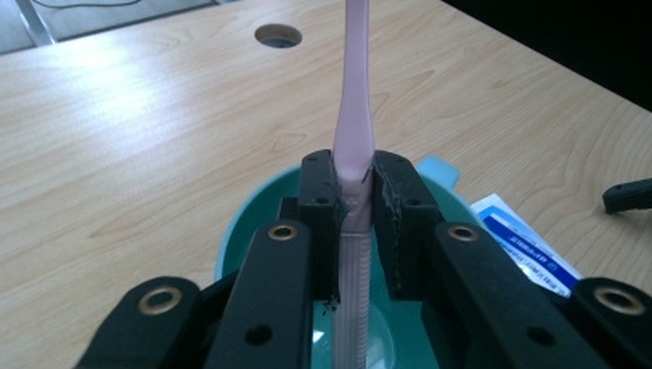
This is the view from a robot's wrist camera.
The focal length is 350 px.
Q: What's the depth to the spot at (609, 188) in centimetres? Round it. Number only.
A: 25
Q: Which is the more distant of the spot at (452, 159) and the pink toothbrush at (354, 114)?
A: spot at (452, 159)
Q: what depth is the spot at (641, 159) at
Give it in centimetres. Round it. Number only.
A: 31
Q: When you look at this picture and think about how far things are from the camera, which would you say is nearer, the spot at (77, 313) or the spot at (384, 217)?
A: spot at (384, 217)
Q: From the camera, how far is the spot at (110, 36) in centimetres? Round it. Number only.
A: 32
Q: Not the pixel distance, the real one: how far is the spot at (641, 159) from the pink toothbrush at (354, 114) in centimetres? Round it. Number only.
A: 35
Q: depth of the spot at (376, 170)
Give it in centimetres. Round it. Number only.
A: 10
